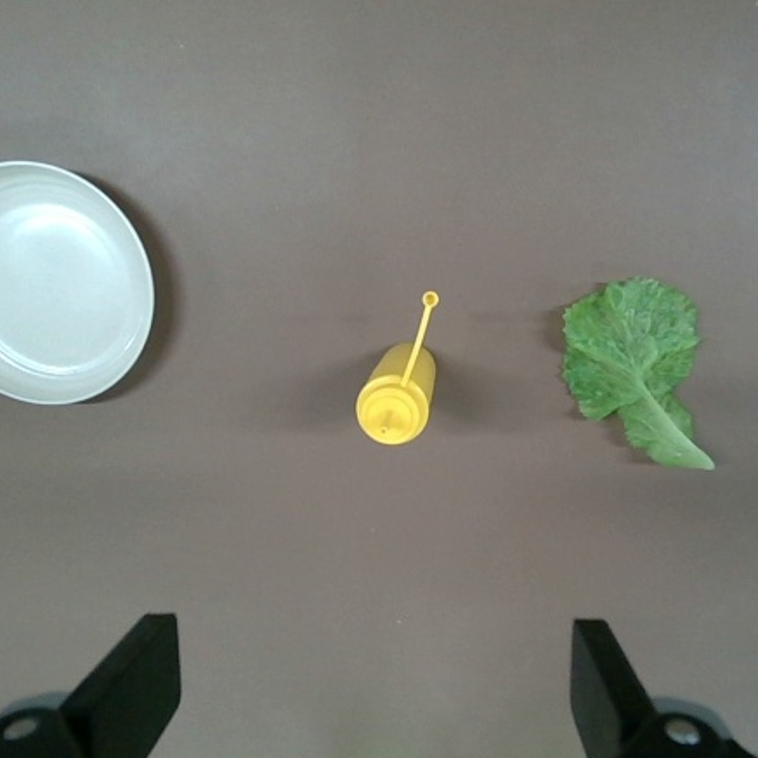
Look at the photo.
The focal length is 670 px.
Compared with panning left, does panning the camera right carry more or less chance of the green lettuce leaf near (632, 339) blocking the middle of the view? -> more
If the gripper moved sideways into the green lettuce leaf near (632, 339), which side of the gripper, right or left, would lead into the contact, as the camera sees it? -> right
